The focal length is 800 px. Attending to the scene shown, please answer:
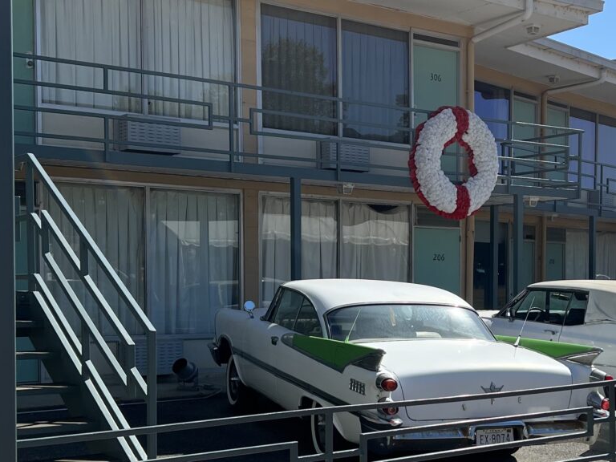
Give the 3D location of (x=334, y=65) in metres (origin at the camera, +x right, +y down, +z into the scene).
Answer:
(0.40, -2.56, 12.31)

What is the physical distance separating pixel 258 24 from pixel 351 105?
1.94 meters

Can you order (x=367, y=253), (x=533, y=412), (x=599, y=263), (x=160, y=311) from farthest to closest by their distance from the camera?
(x=599, y=263)
(x=367, y=253)
(x=160, y=311)
(x=533, y=412)

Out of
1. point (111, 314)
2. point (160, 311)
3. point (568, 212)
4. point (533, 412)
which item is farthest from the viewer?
point (568, 212)

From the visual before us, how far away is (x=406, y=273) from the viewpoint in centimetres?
1340

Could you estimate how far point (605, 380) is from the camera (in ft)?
20.5

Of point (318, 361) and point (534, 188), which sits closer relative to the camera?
point (318, 361)

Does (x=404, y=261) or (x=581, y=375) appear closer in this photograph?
(x=581, y=375)

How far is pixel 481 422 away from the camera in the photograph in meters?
5.54

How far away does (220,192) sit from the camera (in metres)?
11.5

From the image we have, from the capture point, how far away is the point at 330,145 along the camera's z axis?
1168 cm

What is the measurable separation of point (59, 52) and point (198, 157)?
2227 mm

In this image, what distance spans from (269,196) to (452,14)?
442cm

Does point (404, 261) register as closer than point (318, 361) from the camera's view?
No

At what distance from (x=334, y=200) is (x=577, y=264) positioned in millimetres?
8726

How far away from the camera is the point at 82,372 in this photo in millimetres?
5099

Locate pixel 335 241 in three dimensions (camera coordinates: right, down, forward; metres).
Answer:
(0.44, 0.17, 12.67)

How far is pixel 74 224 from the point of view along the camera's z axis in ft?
17.4

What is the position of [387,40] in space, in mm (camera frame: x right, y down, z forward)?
(1296, -3093, 12899)

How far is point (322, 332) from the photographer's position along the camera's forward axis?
22.9 ft

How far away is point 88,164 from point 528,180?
8162 millimetres

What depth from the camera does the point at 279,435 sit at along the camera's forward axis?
7530 mm

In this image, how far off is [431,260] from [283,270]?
2860 mm
